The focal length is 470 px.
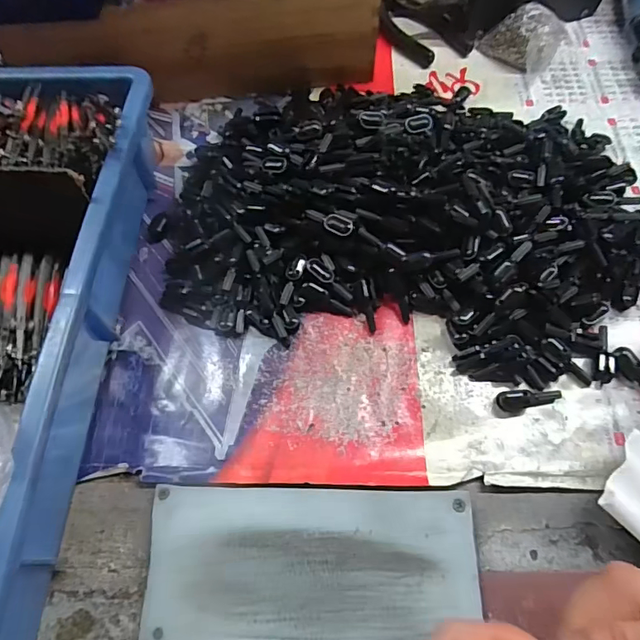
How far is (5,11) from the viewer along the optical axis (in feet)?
1.234

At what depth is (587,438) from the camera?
320 millimetres

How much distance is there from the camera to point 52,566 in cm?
28.7

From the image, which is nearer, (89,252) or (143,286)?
(89,252)

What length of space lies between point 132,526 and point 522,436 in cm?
26.5

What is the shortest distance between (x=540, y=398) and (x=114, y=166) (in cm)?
34.2

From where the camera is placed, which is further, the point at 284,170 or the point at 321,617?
the point at 284,170

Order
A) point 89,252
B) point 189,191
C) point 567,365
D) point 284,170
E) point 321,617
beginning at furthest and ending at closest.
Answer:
point 189,191 → point 284,170 → point 567,365 → point 89,252 → point 321,617

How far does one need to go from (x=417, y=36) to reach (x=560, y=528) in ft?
1.597

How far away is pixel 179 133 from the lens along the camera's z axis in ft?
1.507

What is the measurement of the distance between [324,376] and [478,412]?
110 mm

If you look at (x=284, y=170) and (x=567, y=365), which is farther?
(x=284, y=170)

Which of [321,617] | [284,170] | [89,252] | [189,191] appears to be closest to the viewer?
[321,617]

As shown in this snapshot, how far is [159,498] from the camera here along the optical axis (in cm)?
30.3

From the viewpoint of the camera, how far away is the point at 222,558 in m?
0.286

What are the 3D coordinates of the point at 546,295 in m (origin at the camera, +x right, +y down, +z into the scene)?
(0.158, -0.017, 0.334)

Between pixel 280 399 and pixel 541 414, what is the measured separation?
0.597ft

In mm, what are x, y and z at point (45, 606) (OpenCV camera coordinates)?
(-167, 174, 284)

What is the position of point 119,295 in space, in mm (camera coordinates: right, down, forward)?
(-157, -19, 369)

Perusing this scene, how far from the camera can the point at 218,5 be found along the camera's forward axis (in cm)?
41.4

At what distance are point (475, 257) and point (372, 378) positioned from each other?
0.114 m

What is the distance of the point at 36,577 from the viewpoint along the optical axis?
0.268m

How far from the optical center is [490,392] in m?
0.338
